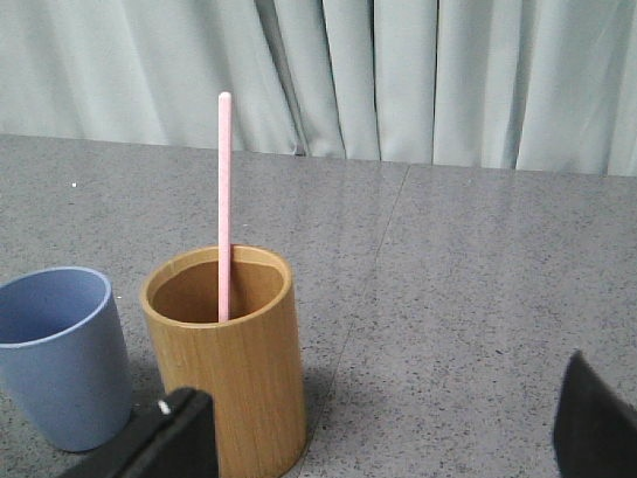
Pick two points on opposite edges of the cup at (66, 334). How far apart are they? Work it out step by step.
True size ≈ 12.1 cm
Edge pixels: (66, 267), (66, 451)
Size in the image = 451 − 267 = 184 px
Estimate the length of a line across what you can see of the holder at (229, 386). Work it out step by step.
True size ≈ 7.6 cm
Edge pixels: (162, 375), (299, 360)
Size in the image = √((299 − 162)² + (375 − 360)²) = 138 px
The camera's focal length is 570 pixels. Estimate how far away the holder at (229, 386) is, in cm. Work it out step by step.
Distance from the camera = focal length × true size ÷ size in the image = 570 × 7.6 ÷ 138 = 31.4 cm
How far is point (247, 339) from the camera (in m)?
0.299
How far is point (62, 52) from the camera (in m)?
0.800
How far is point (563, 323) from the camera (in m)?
0.491
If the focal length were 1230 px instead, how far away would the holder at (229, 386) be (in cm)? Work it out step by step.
Distance from the camera = focal length × true size ÷ size in the image = 1230 × 7.6 ÷ 138 = 67.7 cm
